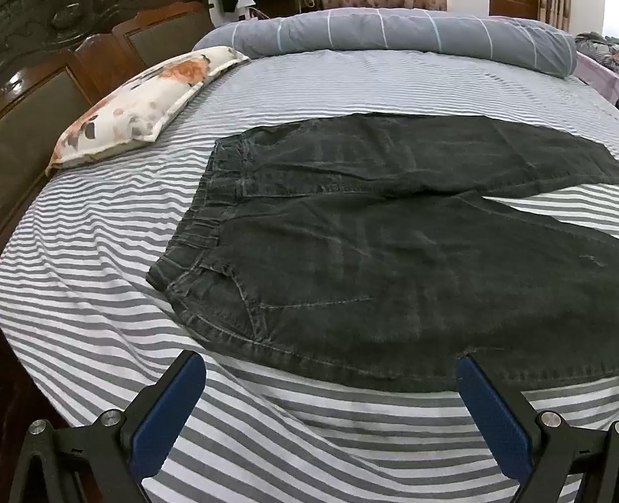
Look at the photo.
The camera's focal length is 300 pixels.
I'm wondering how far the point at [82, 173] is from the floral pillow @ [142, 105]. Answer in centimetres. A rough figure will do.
22
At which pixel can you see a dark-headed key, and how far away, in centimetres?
Not in the image
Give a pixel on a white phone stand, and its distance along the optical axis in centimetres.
White phone stand not visible
